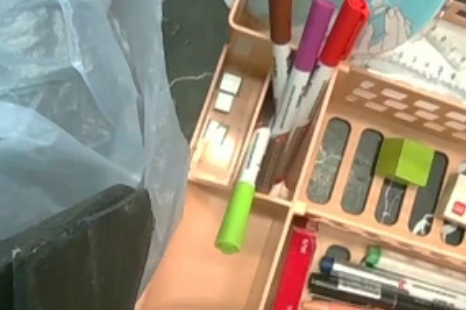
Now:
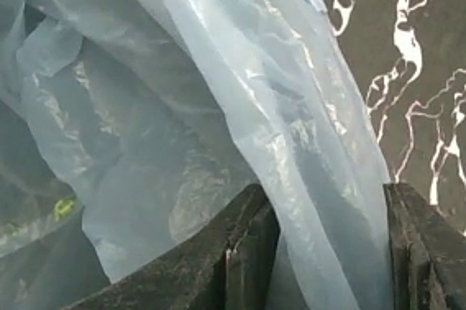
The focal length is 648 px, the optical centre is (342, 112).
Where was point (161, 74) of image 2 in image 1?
out of view
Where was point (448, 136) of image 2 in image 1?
out of view
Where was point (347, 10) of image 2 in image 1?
out of view
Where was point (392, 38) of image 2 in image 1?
out of view
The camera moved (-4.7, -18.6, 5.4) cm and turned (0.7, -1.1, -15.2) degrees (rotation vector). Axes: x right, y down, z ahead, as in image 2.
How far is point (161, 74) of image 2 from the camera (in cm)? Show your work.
In image 1: out of view, so can't triangulate
Estimated depth ≈ 17.1 cm
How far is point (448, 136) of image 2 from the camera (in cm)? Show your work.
In image 1: out of view, so can't triangulate
Estimated depth ≈ 40.9 cm
